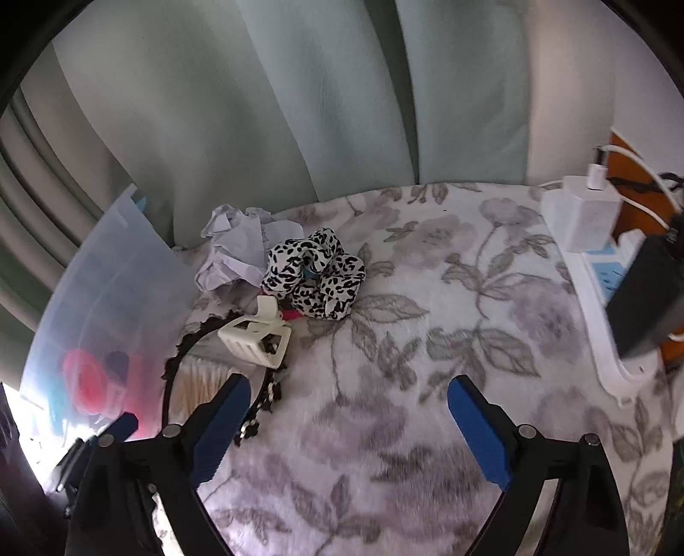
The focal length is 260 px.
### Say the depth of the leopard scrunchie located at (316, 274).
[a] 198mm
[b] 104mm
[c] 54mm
[a]

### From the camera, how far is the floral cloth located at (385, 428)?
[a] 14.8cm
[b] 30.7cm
[a]

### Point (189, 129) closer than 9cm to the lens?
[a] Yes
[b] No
[b]

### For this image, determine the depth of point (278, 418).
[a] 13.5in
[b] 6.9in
[b]

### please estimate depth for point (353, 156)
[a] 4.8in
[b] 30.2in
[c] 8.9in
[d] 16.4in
[c]

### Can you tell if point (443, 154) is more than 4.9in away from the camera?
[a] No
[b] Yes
[b]

